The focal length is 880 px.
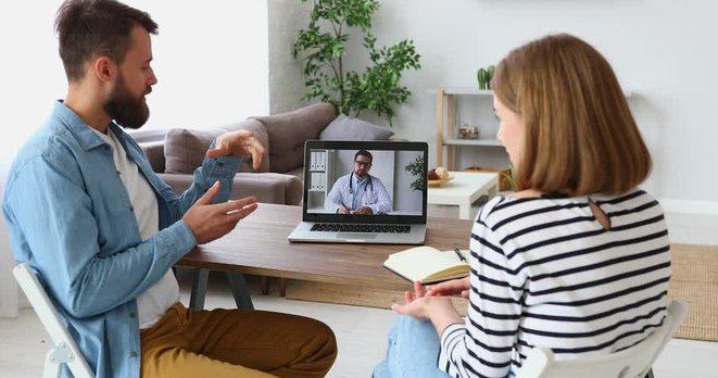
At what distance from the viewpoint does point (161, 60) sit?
4.93m

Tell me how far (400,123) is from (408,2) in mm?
909

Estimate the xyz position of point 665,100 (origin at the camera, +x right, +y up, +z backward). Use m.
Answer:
(2.09, 0.60, -6.02)

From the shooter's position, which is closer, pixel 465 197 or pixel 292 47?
pixel 465 197

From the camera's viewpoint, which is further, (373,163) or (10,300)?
(10,300)

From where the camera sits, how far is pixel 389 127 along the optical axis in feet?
22.3

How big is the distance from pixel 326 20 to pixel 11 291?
3.66 meters

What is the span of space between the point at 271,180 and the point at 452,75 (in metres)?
2.86

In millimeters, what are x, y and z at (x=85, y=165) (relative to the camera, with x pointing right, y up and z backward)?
(-575, 49, -1847)

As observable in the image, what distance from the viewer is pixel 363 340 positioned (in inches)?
139

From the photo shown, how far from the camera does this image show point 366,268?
1.98 meters

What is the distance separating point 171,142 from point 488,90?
2693 millimetres

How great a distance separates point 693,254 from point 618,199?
11.9ft

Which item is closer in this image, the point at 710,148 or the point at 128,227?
the point at 128,227

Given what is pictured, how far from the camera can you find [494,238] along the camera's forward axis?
54.7 inches

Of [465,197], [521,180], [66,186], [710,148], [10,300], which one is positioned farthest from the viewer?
[710,148]

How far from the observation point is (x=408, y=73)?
6625 millimetres

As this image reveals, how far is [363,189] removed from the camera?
2.38 m

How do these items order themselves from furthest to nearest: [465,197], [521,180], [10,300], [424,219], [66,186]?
[465,197] > [10,300] > [424,219] > [66,186] > [521,180]

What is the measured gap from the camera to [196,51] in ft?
16.8

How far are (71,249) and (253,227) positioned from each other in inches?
26.5

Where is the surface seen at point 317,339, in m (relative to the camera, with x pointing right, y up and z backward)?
(-0.10, -0.37, -2.16)

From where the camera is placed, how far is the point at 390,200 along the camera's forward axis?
2375 millimetres
